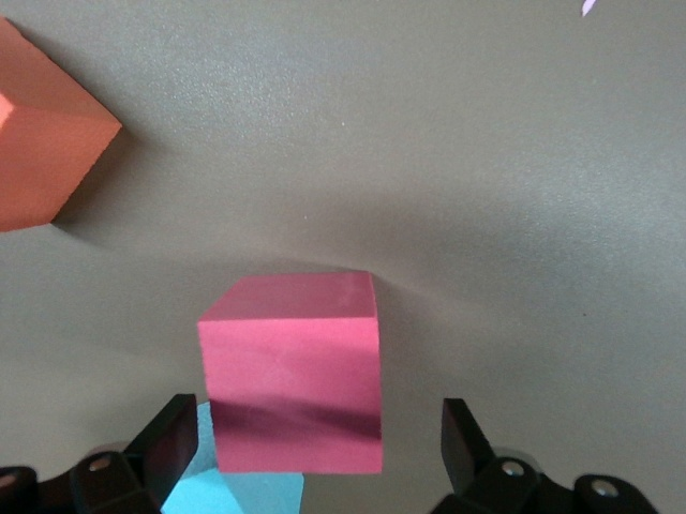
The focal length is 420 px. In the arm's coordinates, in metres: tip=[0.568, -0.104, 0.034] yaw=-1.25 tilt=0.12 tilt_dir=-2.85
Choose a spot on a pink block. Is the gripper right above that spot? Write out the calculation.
Pink block: pixel (289, 342)
Going straight down, the gripper lands at: (320, 418)
Gap right in the picture ≈ -0.007 m
Gap up in the picture ≈ 0.040 m
Picture right, in the arm's axes = (cos(yaw), sin(yaw)) = (cos(-1.25), sin(-1.25)) = (0.315, -0.949)
Picture up, in the arm's axes = (-sin(yaw), cos(yaw)) = (0.949, 0.315)
Move = gap right × picture right + gap up × picture up = -0.007 × (0.315, -0.949) + 0.040 × (0.949, 0.315) = (0.036, 0.019) m
Goal = tip + move = (0.568, -0.104) + (0.036, 0.019) = (0.604, -0.085) m
Distance to move = √(0.036² + 0.019²) = 0.041 m
Lined up (within 0.02 m)? 0.041 ≥ 0.02, so no
